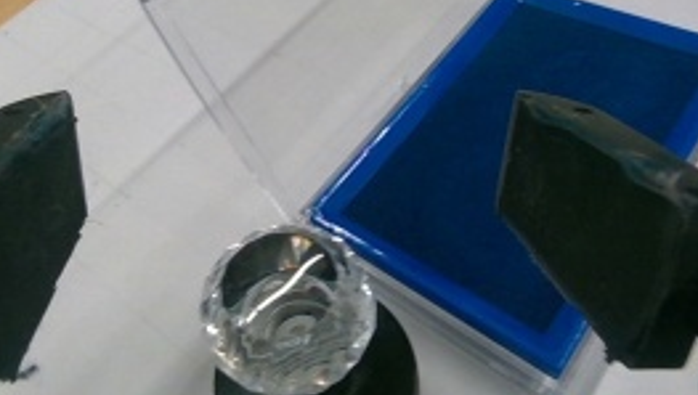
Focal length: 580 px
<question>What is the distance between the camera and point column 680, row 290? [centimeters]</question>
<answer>About 8.0 centimeters.</answer>
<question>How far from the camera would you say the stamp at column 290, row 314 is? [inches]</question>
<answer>About 4.2 inches.</answer>
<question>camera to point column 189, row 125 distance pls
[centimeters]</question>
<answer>23.0 centimeters.</answer>
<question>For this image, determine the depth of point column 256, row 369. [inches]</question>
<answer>Around 4.2 inches.</answer>
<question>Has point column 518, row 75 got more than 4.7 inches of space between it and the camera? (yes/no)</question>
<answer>Yes.</answer>
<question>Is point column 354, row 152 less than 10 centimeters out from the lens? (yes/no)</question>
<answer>No.</answer>
